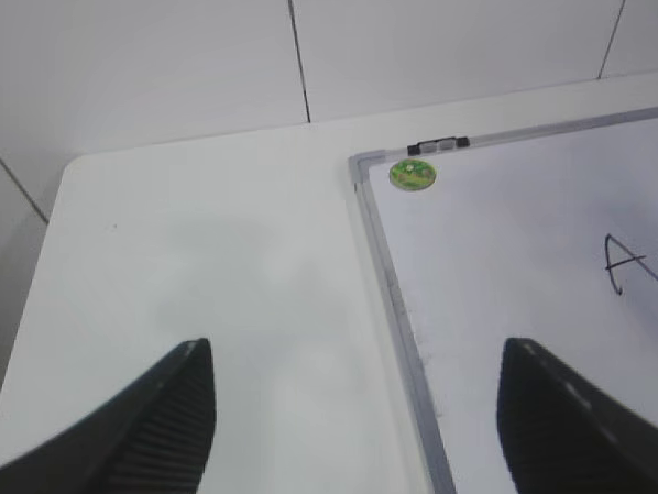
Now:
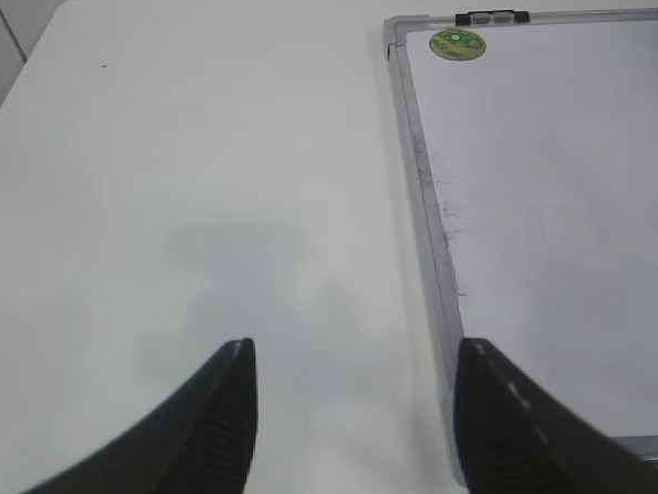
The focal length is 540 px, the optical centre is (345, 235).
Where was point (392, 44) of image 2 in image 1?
[358, 182]
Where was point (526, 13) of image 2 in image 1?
[466, 139]
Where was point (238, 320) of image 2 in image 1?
[264, 461]
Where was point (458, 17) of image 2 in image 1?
[409, 148]
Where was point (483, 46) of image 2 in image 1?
[433, 174]
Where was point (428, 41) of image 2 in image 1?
[387, 174]
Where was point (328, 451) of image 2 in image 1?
out of view
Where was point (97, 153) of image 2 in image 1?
[125, 316]
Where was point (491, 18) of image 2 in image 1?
[437, 146]
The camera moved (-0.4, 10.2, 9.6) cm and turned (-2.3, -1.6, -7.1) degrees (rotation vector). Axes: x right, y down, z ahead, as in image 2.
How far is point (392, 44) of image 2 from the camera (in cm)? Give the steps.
Same point in image 1: (358, 182)
Lens distortion: small
Without the rotation = (358, 182) rotated by (2.3, 1.6, 7.1) degrees = (381, 163)
Parallax in y = 163 - 44 = 119 px
Pixels from centre = 163 - 235 = -72 px
Depth = (focal length * move down - pixels from centre * move ahead) / parallax = (540 * 10.2 - (-72) * 9.6) / 119 = (5508 - (-691.2)) / 119 = 6199.2 / 119 = 52.1 cm
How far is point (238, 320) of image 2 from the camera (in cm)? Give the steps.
Same point in image 1: (264, 461)
Lens distortion: small
Without the rotation = (264, 461) rotated by (2.3, 1.6, 7.1) degrees = (255, 425)
Parallax in y = 425 - 320 = 105 px
Pixels from centre = 425 - 235 = 190 px
Depth = (focal length * move down - pixels from centre * move ahead) / parallax = (540 * 10.2 - 190 * 9.6) / 105 = (5508 - 1824) / 105 = 3684 / 105 = 35.1 cm
